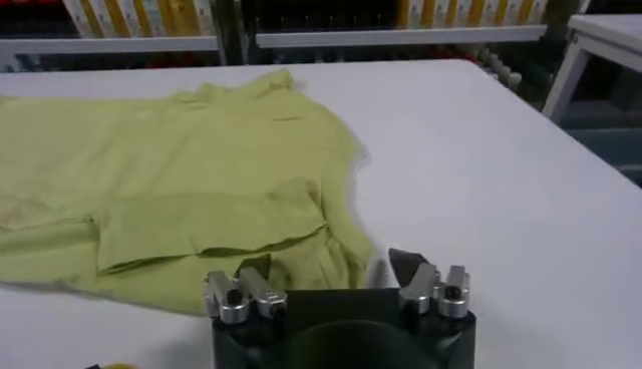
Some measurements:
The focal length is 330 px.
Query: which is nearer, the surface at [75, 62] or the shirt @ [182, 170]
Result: shirt @ [182, 170]
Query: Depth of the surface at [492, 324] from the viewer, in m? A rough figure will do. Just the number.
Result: 0.20
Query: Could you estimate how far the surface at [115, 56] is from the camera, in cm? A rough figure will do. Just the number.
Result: 120
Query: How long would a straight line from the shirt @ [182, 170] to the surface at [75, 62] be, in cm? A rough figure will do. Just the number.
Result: 125
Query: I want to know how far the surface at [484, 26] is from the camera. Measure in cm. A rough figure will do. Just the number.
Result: 100
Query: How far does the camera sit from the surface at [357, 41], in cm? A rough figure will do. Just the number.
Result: 100
